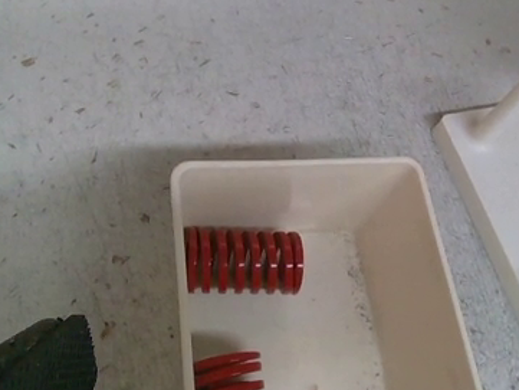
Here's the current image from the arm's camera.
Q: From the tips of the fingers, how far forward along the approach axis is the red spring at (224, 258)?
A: 13.1 centimetres
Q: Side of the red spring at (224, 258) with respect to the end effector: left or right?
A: Left
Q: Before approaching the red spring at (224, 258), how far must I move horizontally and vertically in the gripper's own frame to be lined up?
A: 4.5 centimetres left / 7.5 centimetres down
